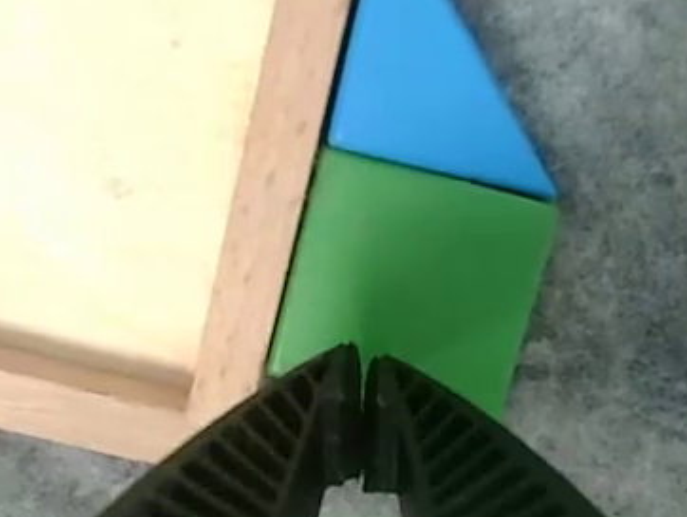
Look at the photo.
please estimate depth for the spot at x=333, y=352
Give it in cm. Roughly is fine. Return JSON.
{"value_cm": 12}
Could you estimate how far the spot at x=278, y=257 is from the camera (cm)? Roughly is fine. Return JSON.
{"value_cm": 13}
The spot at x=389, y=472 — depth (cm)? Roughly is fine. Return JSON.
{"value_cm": 11}
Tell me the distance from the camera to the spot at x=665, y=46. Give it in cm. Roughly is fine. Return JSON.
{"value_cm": 12}
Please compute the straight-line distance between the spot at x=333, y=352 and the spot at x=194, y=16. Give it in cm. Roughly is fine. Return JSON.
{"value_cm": 5}
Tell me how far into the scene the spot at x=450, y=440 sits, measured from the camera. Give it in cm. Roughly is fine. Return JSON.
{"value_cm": 11}
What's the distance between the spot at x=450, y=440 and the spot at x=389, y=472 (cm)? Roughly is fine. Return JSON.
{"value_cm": 1}
